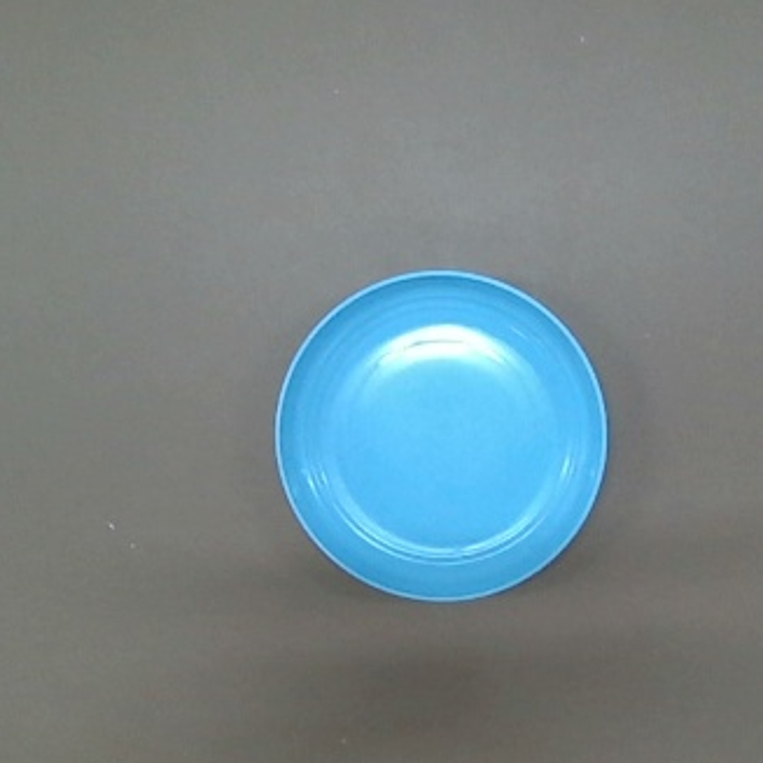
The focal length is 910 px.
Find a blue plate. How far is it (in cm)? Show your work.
Position in the image: (439, 416)
Endpoints: (278, 435), (605, 435)
Apparent span = 605 − 278 = 327 px
Real span ≈ 19.4 cm
Depth = focal length × real span / apparent span = 910 × 19.4 / 327 = 54.0 cm
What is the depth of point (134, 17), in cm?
53.7
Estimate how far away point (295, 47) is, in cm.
53.8
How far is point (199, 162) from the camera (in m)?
0.55
